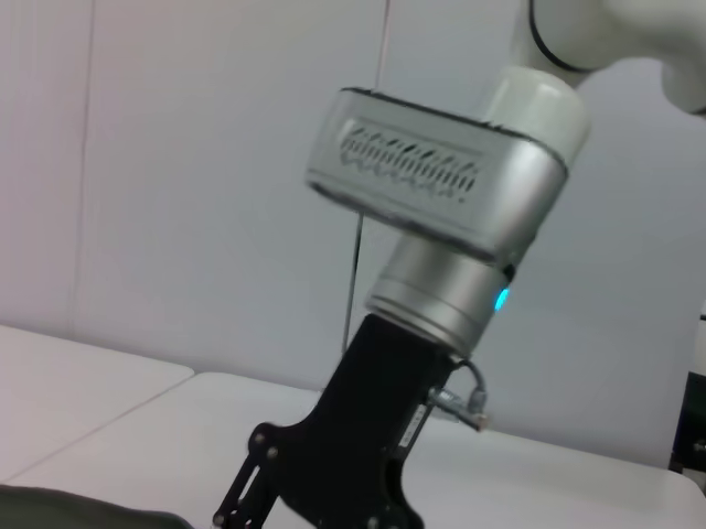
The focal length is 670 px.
Seen from the camera, which is farther off, point <376, 255> or point <94, 409>?
point <376, 255>
Depth reading at point <171, 405> (mm)?
745
Please give distance of point <507, 433> from point <238, 381>. In mm, please.
335
How far does point <270, 32> lie from the point of view of this shot (mm)?
808
Please report the distance between the lens and point <507, 433>. In mm, please.
803
Looking at this photo, what's the depth of point <611, 256> (mm)?
760
What distance is point <238, 381> from the camera at (mm)?
849
What is the true 3D distance from point <171, 405> to point <94, 409> (mm)?
80
